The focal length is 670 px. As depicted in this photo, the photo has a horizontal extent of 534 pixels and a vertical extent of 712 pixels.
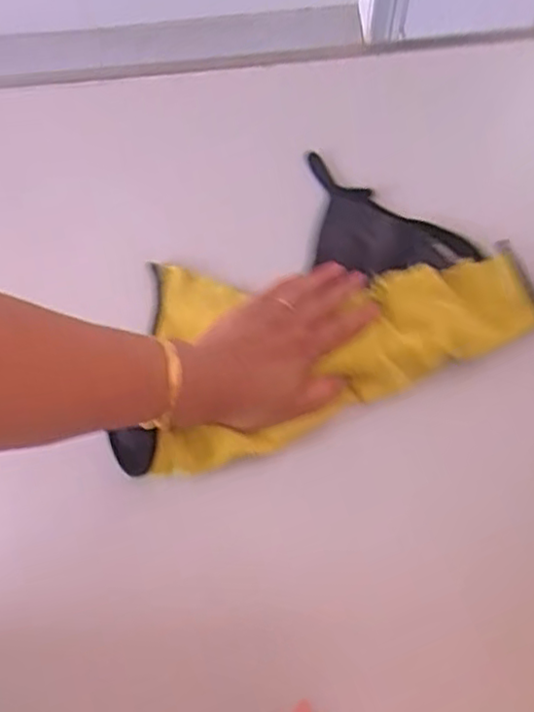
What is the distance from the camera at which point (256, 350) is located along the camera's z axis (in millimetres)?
460

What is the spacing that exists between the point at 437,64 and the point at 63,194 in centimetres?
40.1

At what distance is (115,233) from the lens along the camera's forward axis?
0.804 meters

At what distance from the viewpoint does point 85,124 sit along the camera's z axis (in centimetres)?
66.5

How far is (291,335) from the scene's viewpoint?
47.9 centimetres

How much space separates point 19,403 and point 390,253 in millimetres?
307

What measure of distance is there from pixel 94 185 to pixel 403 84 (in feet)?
1.110

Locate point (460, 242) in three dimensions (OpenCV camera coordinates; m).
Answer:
(0.154, -0.089, 0.534)

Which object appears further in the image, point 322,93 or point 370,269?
point 322,93

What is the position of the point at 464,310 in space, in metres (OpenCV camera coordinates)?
(0.148, -0.034, 0.502)

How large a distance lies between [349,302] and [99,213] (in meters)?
0.395

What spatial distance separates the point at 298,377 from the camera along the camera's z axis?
462 millimetres

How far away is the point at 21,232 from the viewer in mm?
773

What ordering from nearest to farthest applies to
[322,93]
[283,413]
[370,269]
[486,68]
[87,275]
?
1. [283,413]
2. [370,269]
3. [486,68]
4. [322,93]
5. [87,275]

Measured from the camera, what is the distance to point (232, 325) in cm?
48.4

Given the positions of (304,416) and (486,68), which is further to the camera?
(486,68)

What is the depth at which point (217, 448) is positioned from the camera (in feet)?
1.521

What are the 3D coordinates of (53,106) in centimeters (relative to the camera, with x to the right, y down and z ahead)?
(-19.8, -23.0, 63.8)

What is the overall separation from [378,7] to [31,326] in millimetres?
1342

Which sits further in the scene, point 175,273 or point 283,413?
point 175,273

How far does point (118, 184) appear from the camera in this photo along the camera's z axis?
0.750m

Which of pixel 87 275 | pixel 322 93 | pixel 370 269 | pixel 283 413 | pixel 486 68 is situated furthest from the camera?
pixel 87 275

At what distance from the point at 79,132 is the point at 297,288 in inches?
12.48
